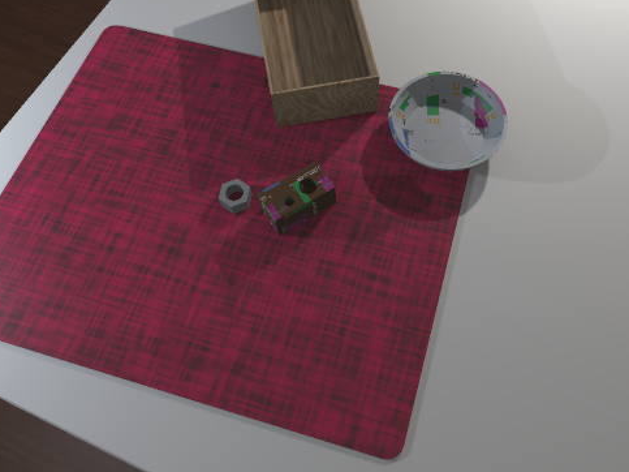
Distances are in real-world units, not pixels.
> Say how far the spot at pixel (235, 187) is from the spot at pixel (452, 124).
10.6 inches
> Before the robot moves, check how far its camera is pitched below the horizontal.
65°
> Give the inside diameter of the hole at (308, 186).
0.8 inches
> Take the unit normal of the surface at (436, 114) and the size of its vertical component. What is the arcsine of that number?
90°
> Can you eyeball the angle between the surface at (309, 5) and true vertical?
90°
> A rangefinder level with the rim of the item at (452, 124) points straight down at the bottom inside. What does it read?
1.0 inches
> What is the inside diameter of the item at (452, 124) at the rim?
5.1 inches
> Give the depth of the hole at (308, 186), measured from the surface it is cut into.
0.9 inches
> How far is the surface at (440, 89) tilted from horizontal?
50°
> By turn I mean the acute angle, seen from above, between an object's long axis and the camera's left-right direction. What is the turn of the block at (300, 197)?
31°
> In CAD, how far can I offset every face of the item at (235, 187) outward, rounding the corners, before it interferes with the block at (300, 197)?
0.6 inches
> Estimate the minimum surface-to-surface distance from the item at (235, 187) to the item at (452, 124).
6.8 inches
